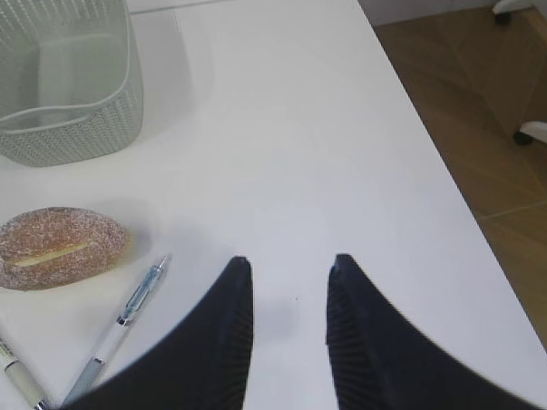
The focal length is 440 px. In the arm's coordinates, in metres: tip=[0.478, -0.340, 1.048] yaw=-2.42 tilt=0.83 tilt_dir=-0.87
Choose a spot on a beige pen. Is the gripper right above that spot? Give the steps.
Beige pen: pixel (11, 365)
Spot straight below the gripper: (275, 335)
Gap right in the image ≈ -0.204 m
Gap up in the image ≈ -0.019 m
Image right, in the arm's axes = (cos(yaw), sin(yaw)) = (cos(-2.42), sin(-2.42)) = (-0.751, -0.661)
Image up, in the arm's axes = (-sin(yaw), cos(yaw)) = (0.661, -0.751)
Move = gap right × image right + gap up × image up = -0.204 × (-0.751, -0.661) + (-0.019) × (0.661, -0.751) = (0.141, 0.149) m
New position = tip + move = (0.478, -0.340) + (0.141, 0.149) = (0.619, -0.191) m
Distance to move = √(0.141² + 0.149²) = 0.205 m
Lined up (within 0.02 m)? 0.205 ≥ 0.02, so no
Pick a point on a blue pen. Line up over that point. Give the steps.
Blue pen: pixel (120, 328)
Spot straight below the gripper: (275, 335)
Gap right in the image ≈ -0.125 m
Gap up in the image ≈ 0.006 m
Image right, in the arm's axes = (cos(yaw), sin(yaw)) = (cos(-2.42), sin(-2.42)) = (-0.751, -0.661)
Image up, in the arm's axes = (-sin(yaw), cos(yaw)) = (0.661, -0.751)
Move = gap right × image right + gap up × image up = -0.125 × (-0.751, -0.661) + 0.006 × (0.661, -0.751) = (0.098, 0.078) m
New position = tip + move = (0.478, -0.340) + (0.098, 0.078) = (0.576, -0.262) m
Distance to move = √(0.098² + 0.078²) = 0.125 m
Already lined up (within 0.02 m)? 0.125 ≥ 0.02, so no
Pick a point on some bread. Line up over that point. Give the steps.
Bread: pixel (53, 247)
Spot straight below the gripper: (275, 335)
Gap right in the image ≈ -0.171 m
Gap up in the image ≈ 0.063 m
Image right, in the arm's axes = (cos(yaw), sin(yaw)) = (cos(-2.42), sin(-2.42)) = (-0.751, -0.661)
Image up, in the arm's axes = (-sin(yaw), cos(yaw)) = (0.661, -0.751)
Move = gap right × image right + gap up × image up = -0.171 × (-0.751, -0.661) + 0.063 × (0.661, -0.751) = (0.170, 0.066) m
New position = tip + move = (0.478, -0.340) + (0.170, 0.066) = (0.648, -0.274) m
Distance to move = √(0.170² + 0.066²) = 0.182 m
Already lined up (within 0.02 m)? 0.182 ≥ 0.02, so no
